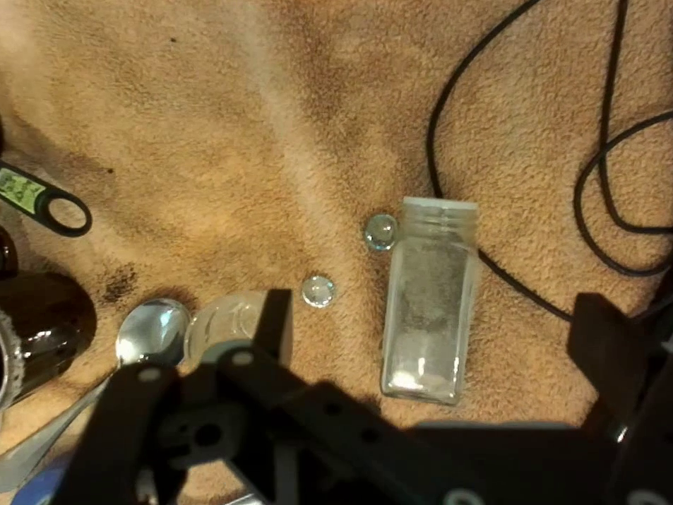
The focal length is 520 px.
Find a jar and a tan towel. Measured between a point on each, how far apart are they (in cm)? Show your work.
Jar: at (432, 284), depth: about 26.5 cm
Tan towel: at (222, 114), depth: about 30.5 cm
Gap across the image: about 15.2 cm
Depth gap = 30.5 - 26.5 = 4.0 cm
Straight-line distance = sqrt(gap across the image^2 + depth gap^2) = sqrt(15.2^2 + 4.0^2) = 15.7 cm
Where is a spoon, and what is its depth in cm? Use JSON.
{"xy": [153, 327], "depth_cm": 30.9}
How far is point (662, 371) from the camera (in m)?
0.112
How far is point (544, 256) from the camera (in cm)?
28.9
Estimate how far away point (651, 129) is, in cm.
27.8
